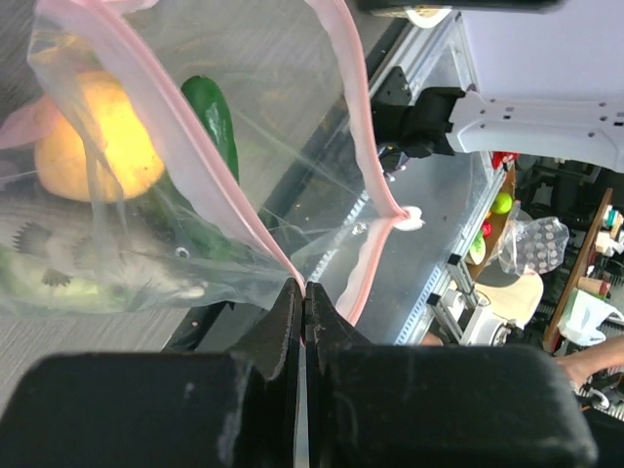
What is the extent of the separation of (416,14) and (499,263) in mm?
1185

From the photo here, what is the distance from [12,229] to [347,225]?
0.43 meters

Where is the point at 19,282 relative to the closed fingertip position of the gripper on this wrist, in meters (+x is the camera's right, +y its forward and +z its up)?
(-0.248, 0.174, -0.021)

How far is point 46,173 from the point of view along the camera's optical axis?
0.992 ft

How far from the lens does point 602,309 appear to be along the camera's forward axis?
228.3 centimetres

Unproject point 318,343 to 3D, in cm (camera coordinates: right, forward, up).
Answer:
(0.1, 8.1, -2.3)

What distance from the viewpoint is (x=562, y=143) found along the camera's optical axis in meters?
0.41

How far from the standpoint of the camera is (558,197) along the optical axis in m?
3.30

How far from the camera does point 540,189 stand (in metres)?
3.58

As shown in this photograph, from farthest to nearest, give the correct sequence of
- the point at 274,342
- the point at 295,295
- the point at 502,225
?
the point at 502,225 → the point at 295,295 → the point at 274,342

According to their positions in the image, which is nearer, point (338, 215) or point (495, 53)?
point (338, 215)

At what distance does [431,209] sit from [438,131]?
0.33 m

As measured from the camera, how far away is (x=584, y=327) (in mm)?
2243

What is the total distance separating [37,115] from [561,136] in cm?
49.2

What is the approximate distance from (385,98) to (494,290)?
1099 millimetres

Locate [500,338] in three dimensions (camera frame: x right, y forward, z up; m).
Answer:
(0.517, 1.048, -0.283)

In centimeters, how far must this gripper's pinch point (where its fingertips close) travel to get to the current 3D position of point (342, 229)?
45.7

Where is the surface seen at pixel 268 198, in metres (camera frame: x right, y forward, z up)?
(-0.057, 0.494, 0.049)

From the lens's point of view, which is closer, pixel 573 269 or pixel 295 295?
pixel 295 295

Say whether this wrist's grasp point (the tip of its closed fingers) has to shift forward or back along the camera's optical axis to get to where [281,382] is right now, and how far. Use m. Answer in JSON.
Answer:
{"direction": "back", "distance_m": 0.106}

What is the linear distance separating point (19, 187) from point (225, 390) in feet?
1.18

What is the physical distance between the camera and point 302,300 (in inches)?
4.63

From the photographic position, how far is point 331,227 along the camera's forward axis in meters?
0.59

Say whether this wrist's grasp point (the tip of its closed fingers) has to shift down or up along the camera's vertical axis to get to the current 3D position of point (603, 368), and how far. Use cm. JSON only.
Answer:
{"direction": "down", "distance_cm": 28.7}

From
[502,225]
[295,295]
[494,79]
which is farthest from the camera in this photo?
[502,225]

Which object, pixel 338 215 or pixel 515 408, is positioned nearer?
pixel 515 408

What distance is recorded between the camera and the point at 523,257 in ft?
4.77
